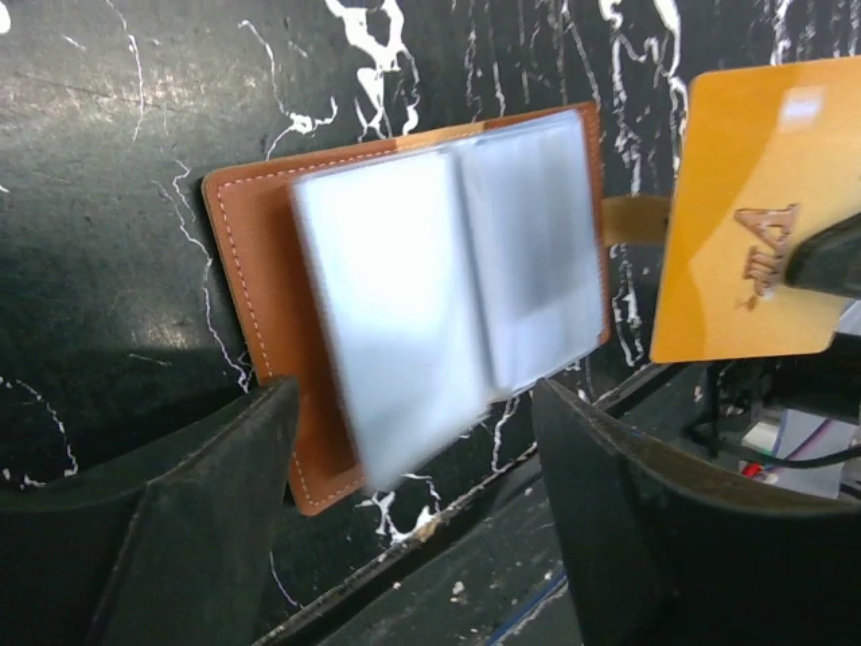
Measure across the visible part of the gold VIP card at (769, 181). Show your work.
True size ~ 8.3 cm
Edge pixels: (744, 357), (786, 64)
Apparent size = sqrt((786 - 744)**2 + (357 - 64)**2) = 296 px
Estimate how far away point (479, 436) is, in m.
0.21
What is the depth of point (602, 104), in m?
0.23
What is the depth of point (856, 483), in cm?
62.9
